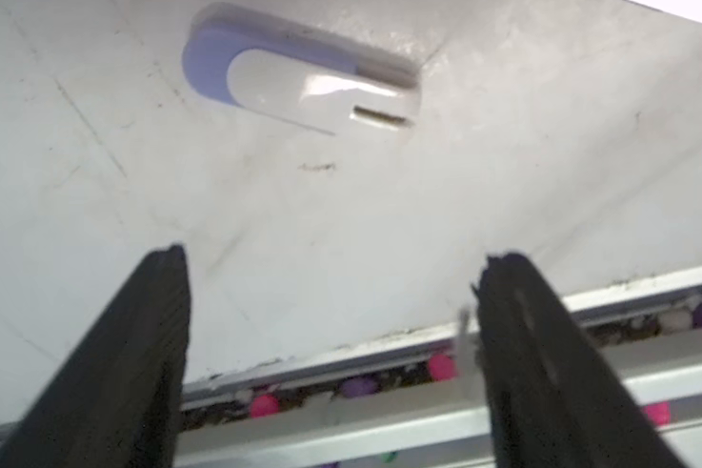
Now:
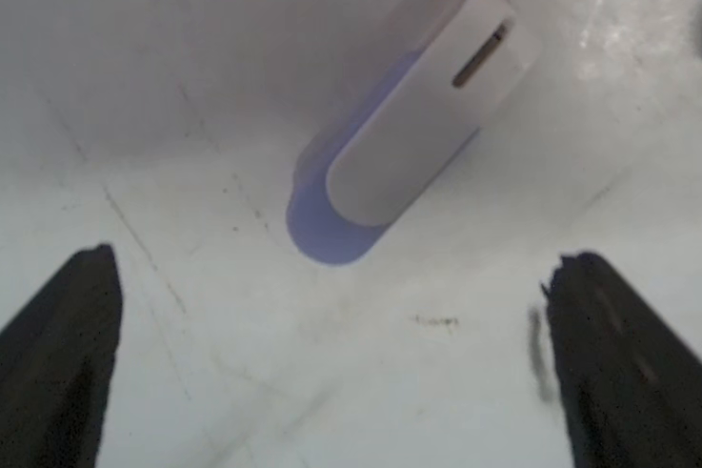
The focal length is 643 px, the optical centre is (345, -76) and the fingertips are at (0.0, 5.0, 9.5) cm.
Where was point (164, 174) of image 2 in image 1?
[100, 65]
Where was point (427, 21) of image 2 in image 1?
out of view
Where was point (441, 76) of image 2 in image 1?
out of view
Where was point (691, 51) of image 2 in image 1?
out of view
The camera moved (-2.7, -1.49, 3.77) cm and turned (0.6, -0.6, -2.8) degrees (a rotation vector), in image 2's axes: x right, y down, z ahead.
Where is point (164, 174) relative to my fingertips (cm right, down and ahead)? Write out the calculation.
In image 1: (100, 65)
Lens distortion: small
Without the rotation = (100, 65) rotated by (-0.6, 0.6, 2.8) degrees = (100, 60)
Shift in y = 60 - 174 = -114 px
Pixels from centre = 60 - (-76) = 136 px
Depth = (focal length * move down - pixels from centre * move ahead) / shift = (643 * (-1.49) - 136 * 3.77) / (-114) = (-958.07 - 512.72) / (-114) = -1470.79 / (-114) = 12.9 cm
Right of the camera ≈ -3.6 cm
Down from the camera ≈ 4.7 cm
Offset = (right, down, depth) - fingertips = (-3.6, 4.7, 12.9) - (0.0, 5.0, 9.5) = (-3.6, -0.3, 3.4) cm
Would the fingertips close on that exact spot? no
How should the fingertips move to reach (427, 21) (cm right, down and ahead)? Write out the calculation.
In image 1: out of view, so can't triangulate
Depth by eye ≈ 12.0 cm
Right of the camera = (x - centre x) * depth / focal length = (427 - 345) * 12.0 / 643 = 1.5 cm
Down from the camera = (y - centre y) * depth / focal length = (21 - (-76)) * 12.0 / 643 = 1.8 cm
Offset = (right, down, depth) - fingertips = (1.5, 1.8, 12.0) - (0.0, 5.0, 9.5) = (1.5, -3.2, 2.5) cm
Would the fingertips close on that exact spot? no
